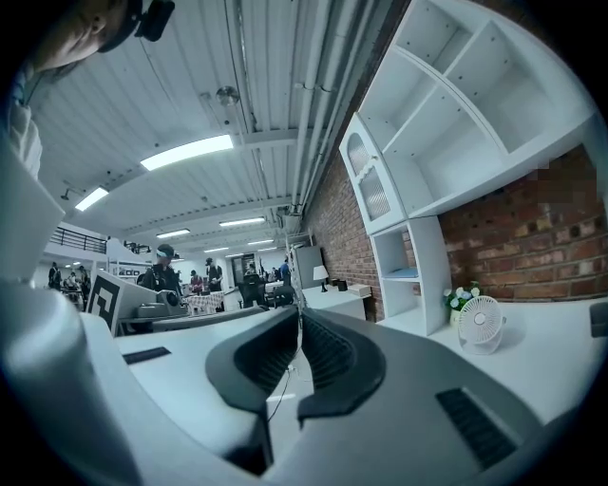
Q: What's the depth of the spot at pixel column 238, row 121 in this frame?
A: 123.8 centimetres
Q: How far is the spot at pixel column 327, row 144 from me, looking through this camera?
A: 177.3 centimetres
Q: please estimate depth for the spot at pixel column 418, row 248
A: 48.5 centimetres
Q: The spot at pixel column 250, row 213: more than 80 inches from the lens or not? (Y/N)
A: Y
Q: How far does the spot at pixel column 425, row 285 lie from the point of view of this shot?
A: 45.7 centimetres
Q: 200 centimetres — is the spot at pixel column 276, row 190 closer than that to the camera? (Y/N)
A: N
